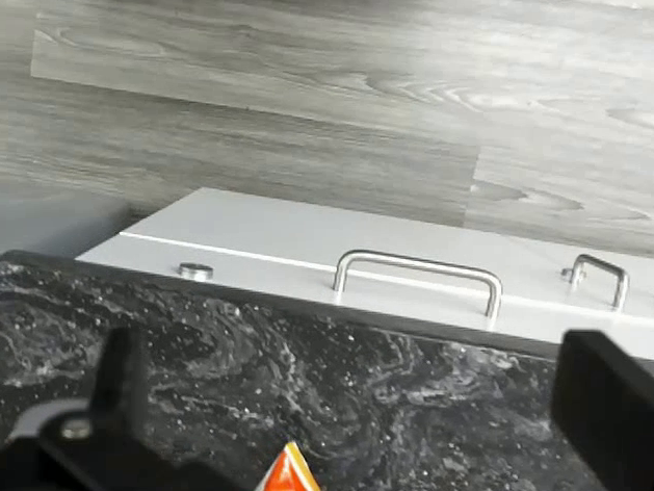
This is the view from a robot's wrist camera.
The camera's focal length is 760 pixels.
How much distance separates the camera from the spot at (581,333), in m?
0.16 m.
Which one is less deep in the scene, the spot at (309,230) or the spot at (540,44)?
The spot at (309,230).
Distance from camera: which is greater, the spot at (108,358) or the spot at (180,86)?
The spot at (180,86).
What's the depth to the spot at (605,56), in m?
1.23 m.
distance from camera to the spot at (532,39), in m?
1.22 m.
